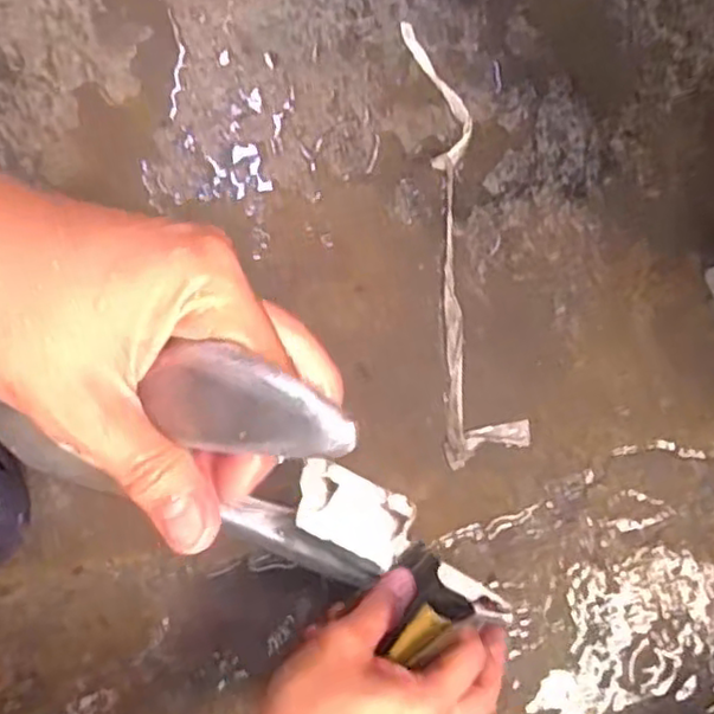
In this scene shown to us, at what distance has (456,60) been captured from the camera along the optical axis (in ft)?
2.060

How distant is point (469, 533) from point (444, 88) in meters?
0.347

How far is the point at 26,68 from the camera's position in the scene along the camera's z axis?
2.064 ft

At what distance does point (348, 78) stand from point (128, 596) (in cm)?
42.1

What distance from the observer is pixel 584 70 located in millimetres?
626

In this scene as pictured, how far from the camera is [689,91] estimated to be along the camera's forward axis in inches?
24.47

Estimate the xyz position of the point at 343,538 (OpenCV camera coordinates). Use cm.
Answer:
(-0.8, 10.8, 46.3)

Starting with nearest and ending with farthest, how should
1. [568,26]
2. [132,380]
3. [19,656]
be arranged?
1. [132,380]
2. [19,656]
3. [568,26]

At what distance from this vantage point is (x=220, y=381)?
24.1 centimetres

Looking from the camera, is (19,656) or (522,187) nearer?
(19,656)

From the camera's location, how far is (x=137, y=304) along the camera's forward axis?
0.793 feet

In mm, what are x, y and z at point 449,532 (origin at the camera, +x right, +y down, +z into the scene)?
(63, 119, 530)

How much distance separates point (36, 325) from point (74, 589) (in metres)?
0.346

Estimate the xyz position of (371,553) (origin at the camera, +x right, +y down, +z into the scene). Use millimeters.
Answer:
(8, 116, 462)

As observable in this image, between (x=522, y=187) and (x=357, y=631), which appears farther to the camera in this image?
(x=522, y=187)

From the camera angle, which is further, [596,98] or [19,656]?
[596,98]

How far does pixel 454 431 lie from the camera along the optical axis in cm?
54.4

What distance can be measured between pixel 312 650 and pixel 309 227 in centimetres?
31.0

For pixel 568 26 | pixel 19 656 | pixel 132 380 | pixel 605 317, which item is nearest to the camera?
pixel 132 380

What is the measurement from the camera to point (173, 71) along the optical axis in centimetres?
62.1

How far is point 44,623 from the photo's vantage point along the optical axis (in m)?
0.521

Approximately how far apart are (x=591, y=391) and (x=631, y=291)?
0.275 feet

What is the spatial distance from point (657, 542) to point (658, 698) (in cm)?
10.1
